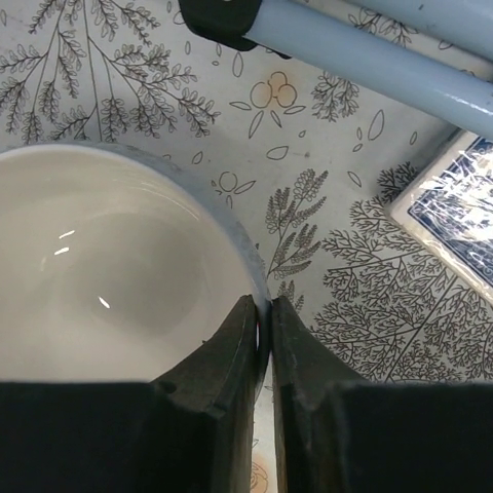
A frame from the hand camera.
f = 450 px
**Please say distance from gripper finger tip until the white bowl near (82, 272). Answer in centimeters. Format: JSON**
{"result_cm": 8.4}

